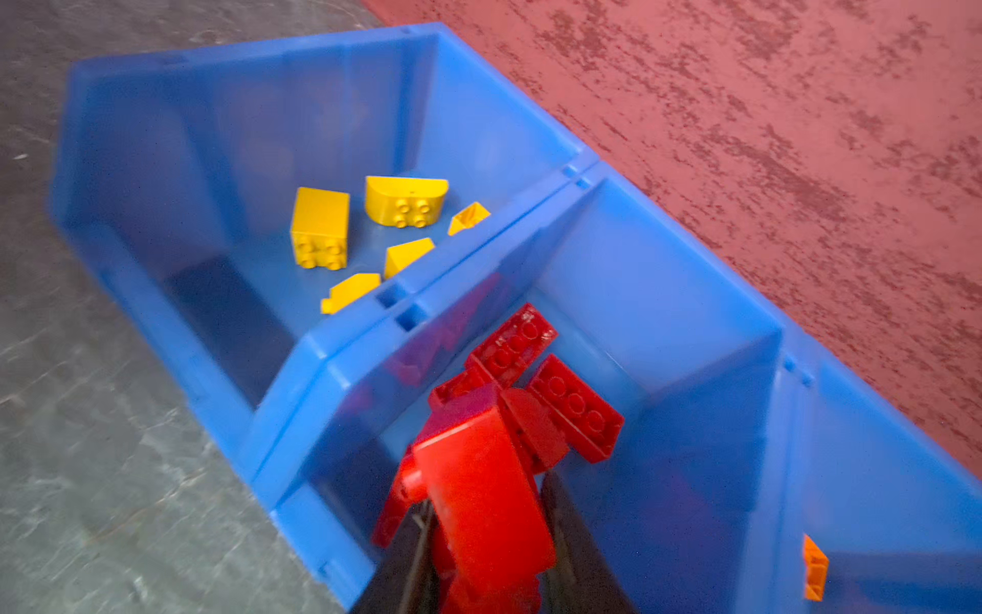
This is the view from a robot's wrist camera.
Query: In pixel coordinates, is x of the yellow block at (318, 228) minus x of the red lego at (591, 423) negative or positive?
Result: negative
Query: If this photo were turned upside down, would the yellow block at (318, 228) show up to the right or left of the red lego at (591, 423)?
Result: right
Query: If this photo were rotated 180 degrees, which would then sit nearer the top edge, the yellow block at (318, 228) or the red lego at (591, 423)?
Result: the red lego
